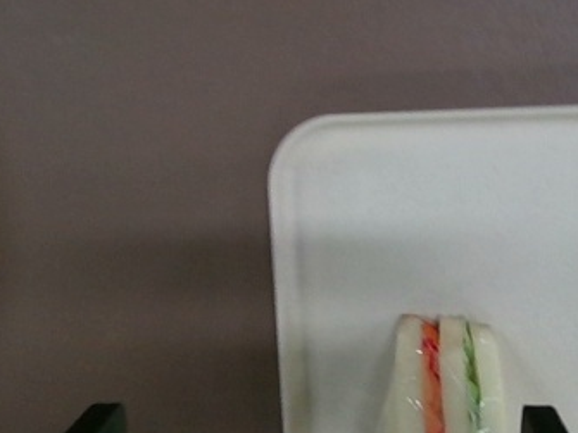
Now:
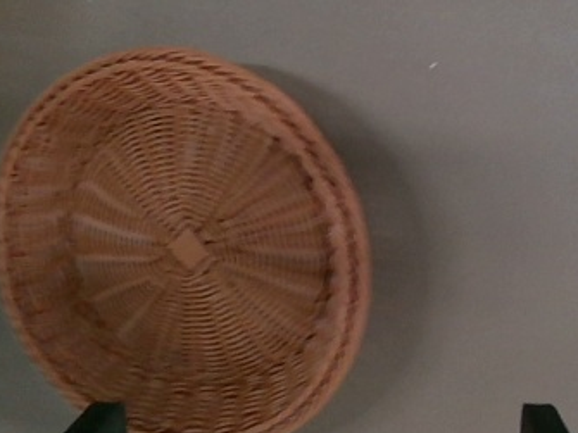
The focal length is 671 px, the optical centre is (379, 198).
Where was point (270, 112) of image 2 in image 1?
out of view
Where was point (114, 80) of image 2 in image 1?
out of view
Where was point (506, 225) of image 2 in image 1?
[42, 97]
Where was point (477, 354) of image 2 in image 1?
[46, 279]
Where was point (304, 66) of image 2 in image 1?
out of view
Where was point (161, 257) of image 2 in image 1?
out of view
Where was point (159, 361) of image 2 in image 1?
out of view
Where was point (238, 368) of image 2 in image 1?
out of view
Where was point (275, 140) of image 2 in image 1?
out of view
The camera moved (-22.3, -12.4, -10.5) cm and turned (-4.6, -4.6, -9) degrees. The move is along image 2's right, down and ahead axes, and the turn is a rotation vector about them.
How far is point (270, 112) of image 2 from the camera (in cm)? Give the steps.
Match in image 1: out of view, so can't triangulate
Depth ≈ 42.8 cm
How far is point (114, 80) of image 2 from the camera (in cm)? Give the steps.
Match in image 1: out of view, so can't triangulate
Depth ≈ 45.8 cm
